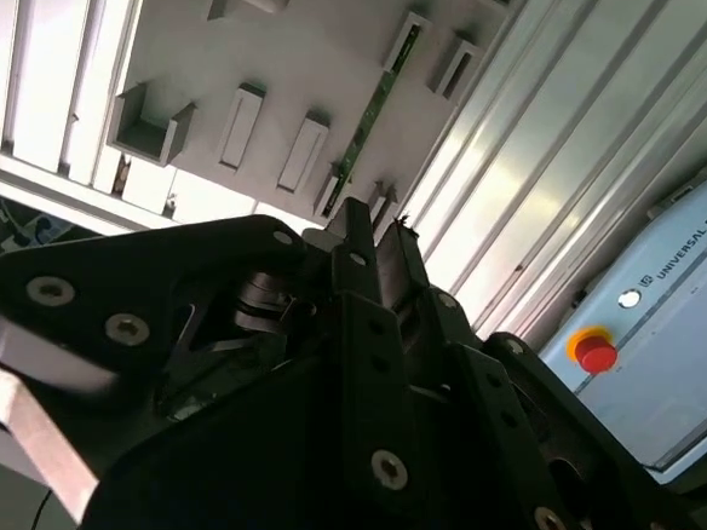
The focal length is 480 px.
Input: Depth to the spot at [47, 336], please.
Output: 63 millimetres
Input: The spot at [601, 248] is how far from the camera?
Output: 394 millimetres
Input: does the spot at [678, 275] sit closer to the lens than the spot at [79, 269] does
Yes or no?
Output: No
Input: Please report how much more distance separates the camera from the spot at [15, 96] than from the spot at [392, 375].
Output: 237 millimetres
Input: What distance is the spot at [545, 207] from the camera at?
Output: 375 millimetres
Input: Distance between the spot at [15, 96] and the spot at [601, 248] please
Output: 453 millimetres
